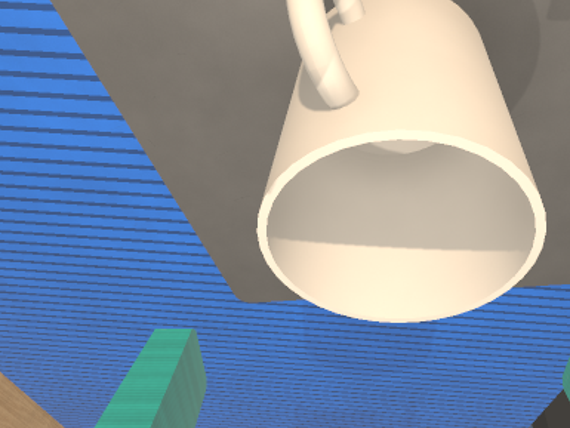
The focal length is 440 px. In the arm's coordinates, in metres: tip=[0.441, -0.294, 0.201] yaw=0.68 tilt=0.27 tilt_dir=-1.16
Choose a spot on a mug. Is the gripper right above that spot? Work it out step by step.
Mug: pixel (396, 194)
Spot straight below the gripper: (384, 39)
Offset right in the picture ≈ 0.010 m
Offset up in the picture ≈ -0.065 m
Picture right, in the arm's axes = (cos(yaw), sin(yaw)) = (cos(0.68), sin(0.68)) = (0.778, 0.629)
Picture up, in the arm's axes = (-sin(yaw), cos(yaw)) = (-0.629, 0.778)
Move = offset right × picture right + offset up × picture up = 0.010 × (0.778, 0.629) + (-0.065) × (-0.629, 0.778) = (0.049, -0.044) m
Goal = tip + move = (0.441, -0.294) + (0.049, -0.044) = (0.490, -0.338) m
Length of the move = √(0.049² + (-0.044)²) = 0.066 m
Lined up (within 0.02 m)? 0.066 ≥ 0.02, so no
